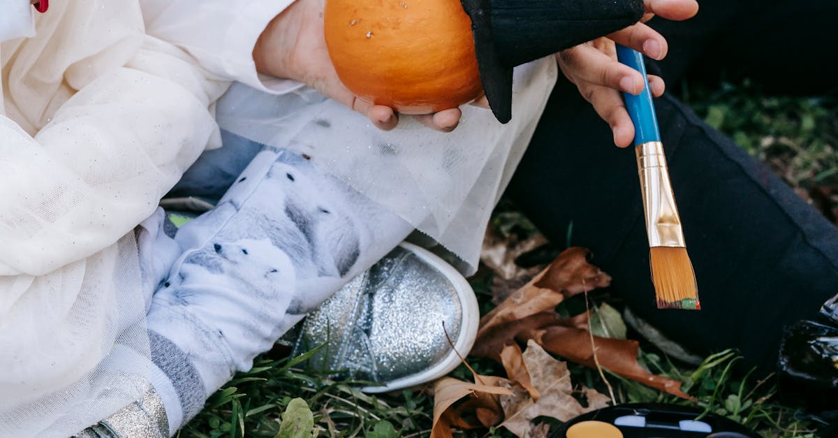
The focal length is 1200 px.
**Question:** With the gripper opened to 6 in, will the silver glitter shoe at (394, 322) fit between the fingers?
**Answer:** yep

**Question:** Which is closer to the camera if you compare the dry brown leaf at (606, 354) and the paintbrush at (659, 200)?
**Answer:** paintbrush

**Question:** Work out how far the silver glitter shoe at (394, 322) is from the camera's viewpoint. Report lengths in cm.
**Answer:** 69.6

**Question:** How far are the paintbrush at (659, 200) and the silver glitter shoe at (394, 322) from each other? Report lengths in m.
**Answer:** 0.178

